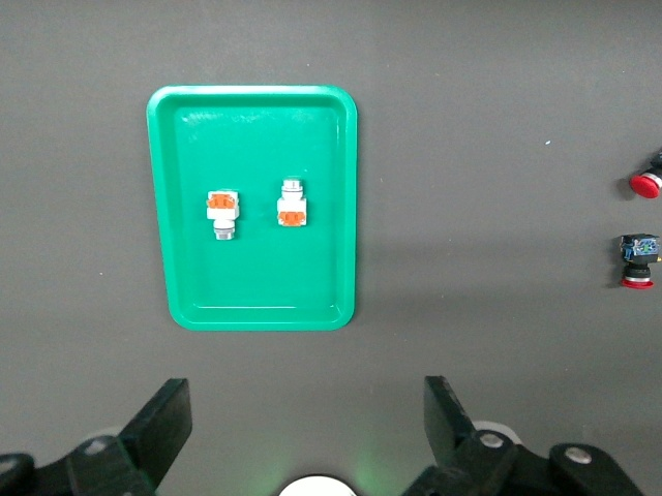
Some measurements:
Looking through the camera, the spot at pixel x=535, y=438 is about 67.1 centimetres away.
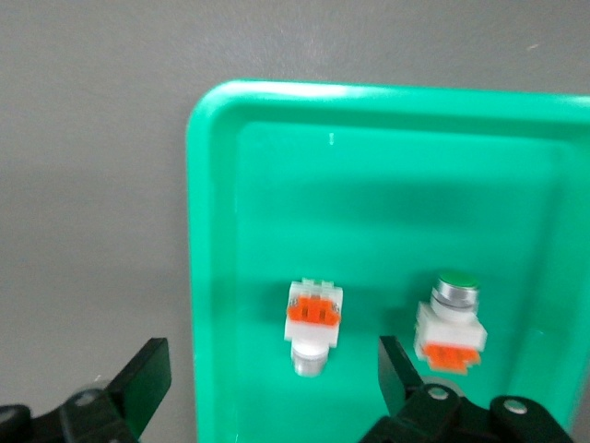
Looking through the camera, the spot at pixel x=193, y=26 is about 22.7 centimetres away.
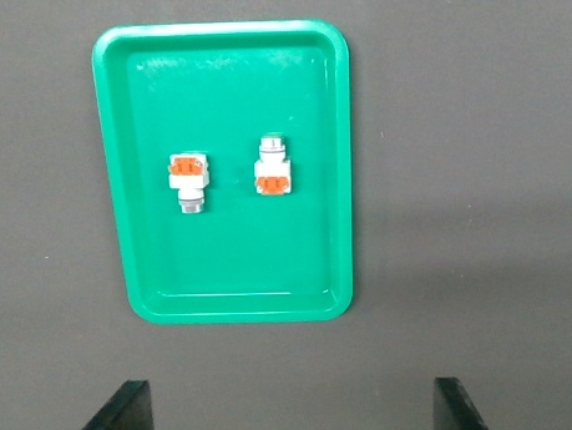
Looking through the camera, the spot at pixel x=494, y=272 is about 56.3 centimetres away.
